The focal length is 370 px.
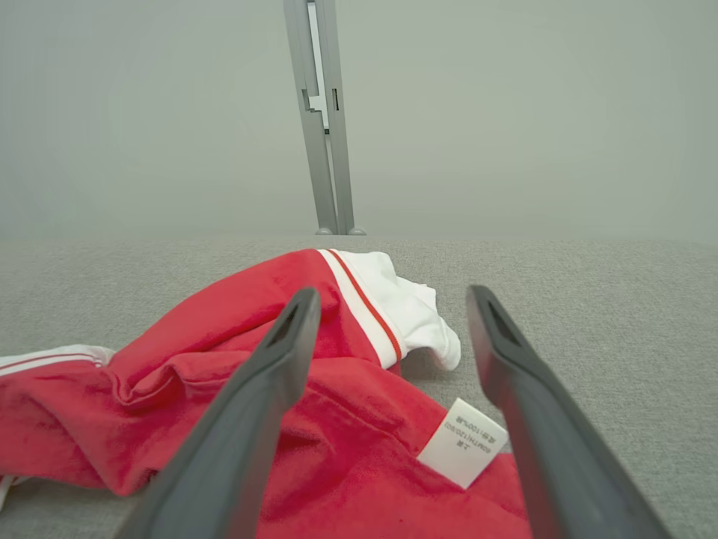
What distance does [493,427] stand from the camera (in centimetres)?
15.1

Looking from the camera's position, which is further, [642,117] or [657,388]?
[642,117]

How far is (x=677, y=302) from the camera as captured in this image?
28.9 centimetres

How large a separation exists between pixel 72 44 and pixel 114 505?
0.830 metres

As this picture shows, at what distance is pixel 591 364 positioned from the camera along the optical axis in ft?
0.782

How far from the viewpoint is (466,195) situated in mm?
706

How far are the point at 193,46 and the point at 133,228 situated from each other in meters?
0.428

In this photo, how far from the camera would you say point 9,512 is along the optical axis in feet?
0.625

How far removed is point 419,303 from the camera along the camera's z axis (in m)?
0.237

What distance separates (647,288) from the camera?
310mm

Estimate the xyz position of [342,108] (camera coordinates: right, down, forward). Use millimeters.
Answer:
(-29, -290, 662)

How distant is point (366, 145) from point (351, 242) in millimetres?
329

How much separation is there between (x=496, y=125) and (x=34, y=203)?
103.6 cm

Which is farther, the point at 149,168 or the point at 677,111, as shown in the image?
the point at 149,168

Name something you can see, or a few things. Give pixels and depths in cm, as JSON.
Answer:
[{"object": "grey post", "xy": [312, 117], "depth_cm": 67.9}, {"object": "red garment", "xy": [170, 415], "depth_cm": 17.2}]

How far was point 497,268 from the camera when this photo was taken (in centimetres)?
35.3

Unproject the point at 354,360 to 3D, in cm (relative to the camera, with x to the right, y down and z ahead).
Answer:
(-0.2, 4.4, 17.7)

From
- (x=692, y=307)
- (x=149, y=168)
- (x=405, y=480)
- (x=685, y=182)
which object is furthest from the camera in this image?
(x=149, y=168)
